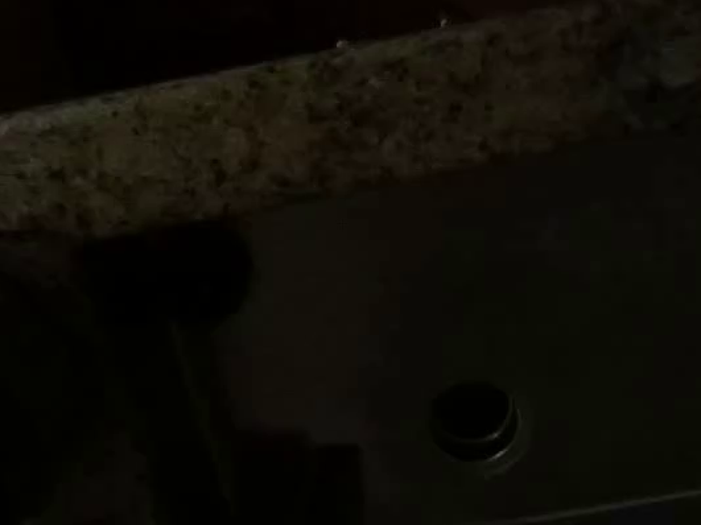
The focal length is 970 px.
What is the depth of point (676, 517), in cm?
93.1
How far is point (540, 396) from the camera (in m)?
0.93
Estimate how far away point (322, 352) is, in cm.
90.7
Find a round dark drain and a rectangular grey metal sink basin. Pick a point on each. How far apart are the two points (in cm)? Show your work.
Round dark drain: at (474, 412), depth: about 95.2 cm
Rectangular grey metal sink basin: at (503, 326), depth: about 89.6 cm
Offset in the image plane: about 8.5 cm
Depth offset = 95.2 - 89.6 = 5.6 cm
Total distance = sqrt(offset in the image plane^2 + depth offset^2) = sqrt(8.5^2 + 5.6^2) = 10.2 cm
